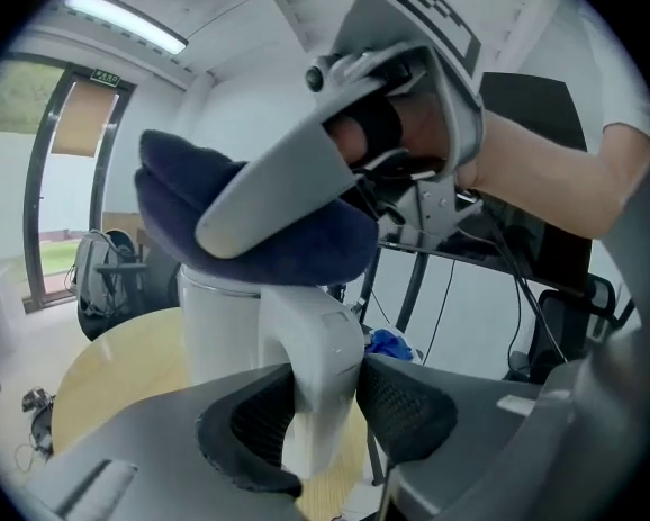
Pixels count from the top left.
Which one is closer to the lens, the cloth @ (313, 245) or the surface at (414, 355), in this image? The cloth @ (313, 245).
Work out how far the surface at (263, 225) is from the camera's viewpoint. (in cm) Around 8.7 centimeters.
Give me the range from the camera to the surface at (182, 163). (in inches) Around 2.9 inches.
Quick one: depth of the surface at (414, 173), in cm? Around 9.5 centimeters.
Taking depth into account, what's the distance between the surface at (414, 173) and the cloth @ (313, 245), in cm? Around 7.9 centimeters.
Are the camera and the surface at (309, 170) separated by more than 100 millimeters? No.
